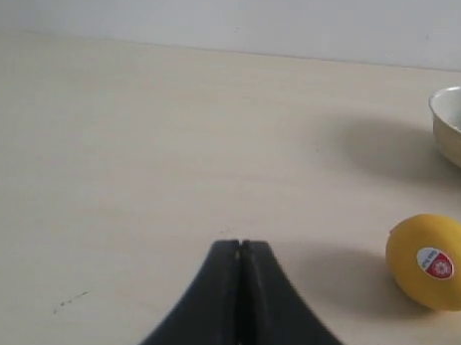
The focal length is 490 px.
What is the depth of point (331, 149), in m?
0.49
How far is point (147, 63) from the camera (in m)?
0.63
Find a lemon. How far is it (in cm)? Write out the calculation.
Location: (439, 262)
Opposite edges: (440, 215), (440, 310)
Span in pixels = 310 - 215 = 95 px
Actual span ≈ 6.0 cm
Distance from the camera = focal length × actual span / span in pixels = 490 × 6.0 / 95 = 30.9 cm
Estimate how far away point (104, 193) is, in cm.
40.9
